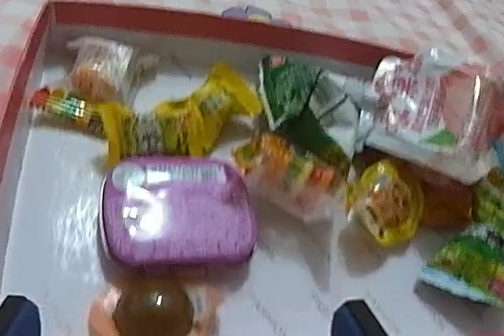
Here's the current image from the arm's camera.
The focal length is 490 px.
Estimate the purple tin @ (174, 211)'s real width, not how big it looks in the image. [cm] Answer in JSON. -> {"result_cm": 5.9}
